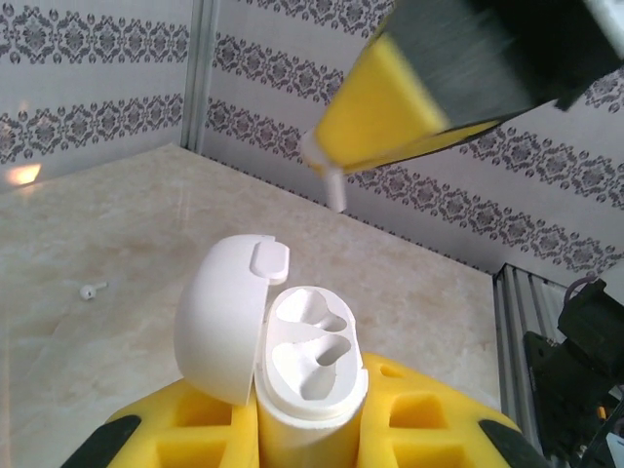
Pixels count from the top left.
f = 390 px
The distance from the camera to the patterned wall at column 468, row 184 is 71.1 cm.
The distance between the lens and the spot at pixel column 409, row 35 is 11.7 cm.
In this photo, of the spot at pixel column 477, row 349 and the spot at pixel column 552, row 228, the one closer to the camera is the spot at pixel column 477, row 349.
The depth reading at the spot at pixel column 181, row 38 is 75.6 cm.
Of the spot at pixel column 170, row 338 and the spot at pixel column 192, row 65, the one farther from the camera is the spot at pixel column 192, row 65.
